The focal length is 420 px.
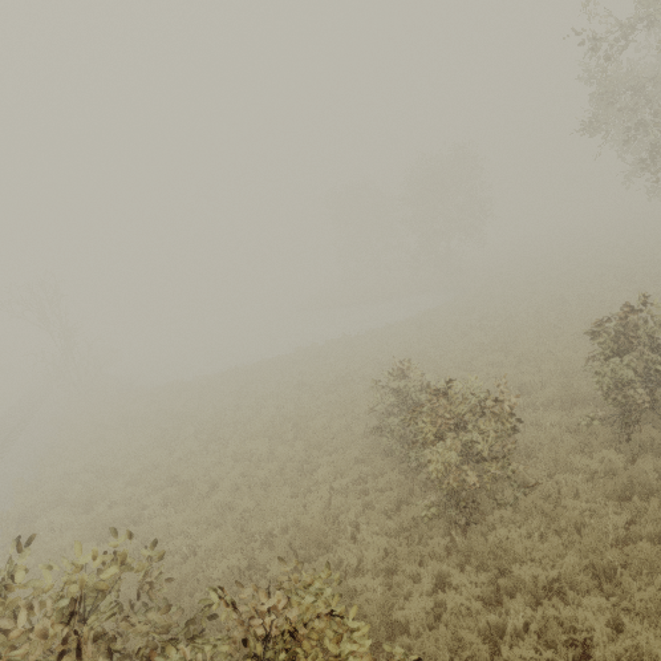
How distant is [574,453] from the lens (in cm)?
807

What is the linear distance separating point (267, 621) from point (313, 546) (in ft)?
14.6

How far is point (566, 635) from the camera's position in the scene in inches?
189

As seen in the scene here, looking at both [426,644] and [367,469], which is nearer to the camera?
[426,644]

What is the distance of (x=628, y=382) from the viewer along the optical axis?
27.6 feet

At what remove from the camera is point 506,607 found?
5640 mm

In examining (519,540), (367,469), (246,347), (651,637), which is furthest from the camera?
(246,347)

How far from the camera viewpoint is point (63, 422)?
78.1 feet

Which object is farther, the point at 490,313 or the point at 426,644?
the point at 490,313

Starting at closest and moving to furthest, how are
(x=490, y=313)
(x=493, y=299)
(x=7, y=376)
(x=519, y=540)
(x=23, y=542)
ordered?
(x=519, y=540), (x=23, y=542), (x=490, y=313), (x=493, y=299), (x=7, y=376)

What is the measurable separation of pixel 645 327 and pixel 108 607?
33.9 ft

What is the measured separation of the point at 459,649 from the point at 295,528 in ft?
13.7

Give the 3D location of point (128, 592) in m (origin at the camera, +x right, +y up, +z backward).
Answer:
(-3.98, -5.20, -8.31)

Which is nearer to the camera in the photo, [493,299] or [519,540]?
[519,540]

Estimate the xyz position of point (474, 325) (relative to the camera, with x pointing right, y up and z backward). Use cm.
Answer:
(719, 19, -2068)

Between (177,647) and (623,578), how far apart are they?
219 inches

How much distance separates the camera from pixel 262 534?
9.01 m

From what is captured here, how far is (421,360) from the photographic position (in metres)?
18.2

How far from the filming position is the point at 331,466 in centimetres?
1067

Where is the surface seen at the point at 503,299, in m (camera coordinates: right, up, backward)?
(10.57, 1.84, -25.32)
